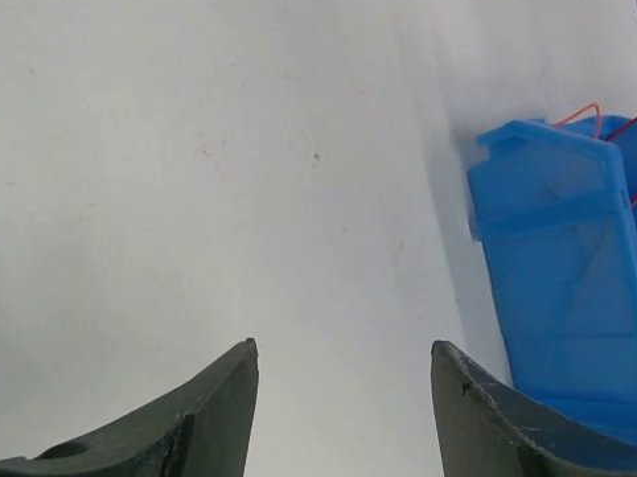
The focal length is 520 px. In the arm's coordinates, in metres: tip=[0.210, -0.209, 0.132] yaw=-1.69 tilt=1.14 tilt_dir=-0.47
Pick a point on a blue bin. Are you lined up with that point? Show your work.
Blue bin: at (615, 301)
Spot straight below the gripper: (189, 360)
Offset right in the picture ≈ 0.232 m
Offset up in the picture ≈ 0.034 m
Picture right, in the arm's axes = (cos(yaw), sin(yaw)) = (cos(-1.69), sin(-1.69)) = (-0.119, -0.993)
Picture up, in the arm's axes = (-sin(yaw), cos(yaw)) = (0.993, -0.119)
Move = offset right × picture right + offset up × picture up = 0.232 × (-0.119, -0.993) + 0.034 × (0.993, -0.119) = (0.006, -0.234) m
New position = tip + move = (0.210, -0.209) + (0.006, -0.234) = (0.216, -0.443) m
Distance to move = √(0.006² + (-0.234)²) = 0.234 m
Lined up (within 0.02 m)? 0.234 ≥ 0.02, so no
